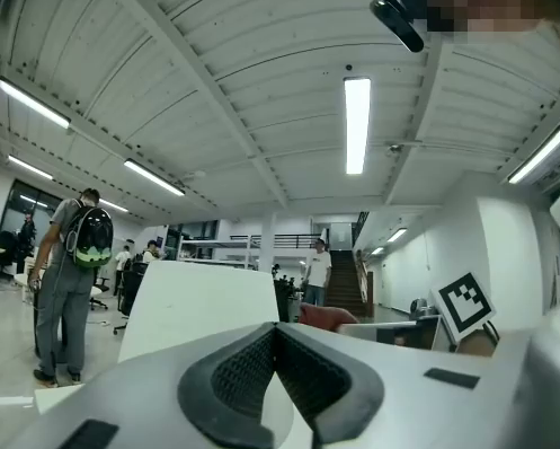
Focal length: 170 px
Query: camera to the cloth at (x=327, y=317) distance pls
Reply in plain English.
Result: The cloth at (x=327, y=317) appears at a camera distance of 0.7 ft.
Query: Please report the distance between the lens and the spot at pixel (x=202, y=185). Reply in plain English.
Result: The camera sees the spot at pixel (x=202, y=185) at a depth of 10.8 ft.
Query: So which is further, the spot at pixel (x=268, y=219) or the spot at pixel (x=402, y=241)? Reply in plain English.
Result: Looking at the spot at pixel (x=268, y=219) and the spot at pixel (x=402, y=241), the one further back is the spot at pixel (x=402, y=241).
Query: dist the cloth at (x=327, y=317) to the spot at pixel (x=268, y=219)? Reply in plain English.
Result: Going straight from the cloth at (x=327, y=317) to the spot at pixel (x=268, y=219) covers 11.4 ft.
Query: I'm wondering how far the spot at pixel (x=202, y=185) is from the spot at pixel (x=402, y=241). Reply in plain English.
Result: Measured in 3D, the distance from the spot at pixel (x=402, y=241) to the spot at pixel (x=202, y=185) is 17.4 ft.
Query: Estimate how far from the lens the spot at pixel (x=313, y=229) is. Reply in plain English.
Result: The spot at pixel (x=313, y=229) appears at a camera distance of 17.8 ft.
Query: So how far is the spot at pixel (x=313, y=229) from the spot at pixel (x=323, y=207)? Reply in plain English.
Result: Measured point to point, the spot at pixel (x=313, y=229) and the spot at pixel (x=323, y=207) are 7.0 ft apart.
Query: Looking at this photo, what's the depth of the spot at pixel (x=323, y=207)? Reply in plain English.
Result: Seen from the camera, the spot at pixel (x=323, y=207) lies at a depth of 11.1 ft.
